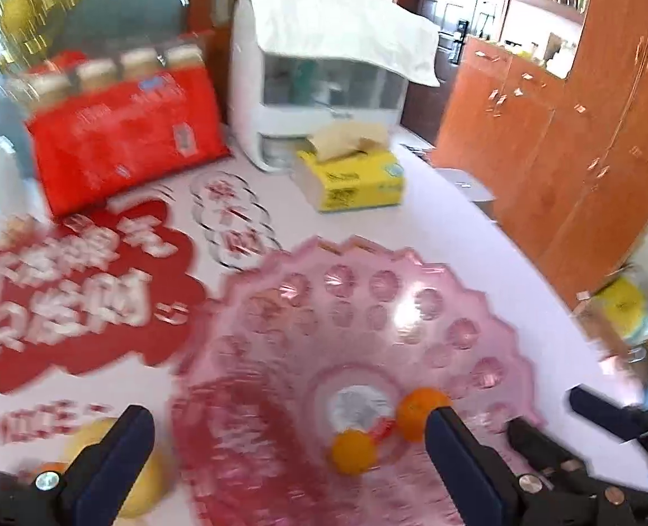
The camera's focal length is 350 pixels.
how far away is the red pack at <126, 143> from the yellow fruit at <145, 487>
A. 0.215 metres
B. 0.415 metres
B
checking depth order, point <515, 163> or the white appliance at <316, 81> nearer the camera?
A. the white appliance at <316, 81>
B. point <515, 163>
A
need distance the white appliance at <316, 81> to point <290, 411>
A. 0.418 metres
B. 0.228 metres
A
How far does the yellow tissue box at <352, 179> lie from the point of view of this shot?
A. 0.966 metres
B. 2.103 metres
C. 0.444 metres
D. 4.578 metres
C
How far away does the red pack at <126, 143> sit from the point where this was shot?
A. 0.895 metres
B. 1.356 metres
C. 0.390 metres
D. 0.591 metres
C
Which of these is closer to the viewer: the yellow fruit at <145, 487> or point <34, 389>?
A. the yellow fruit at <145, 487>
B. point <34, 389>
A
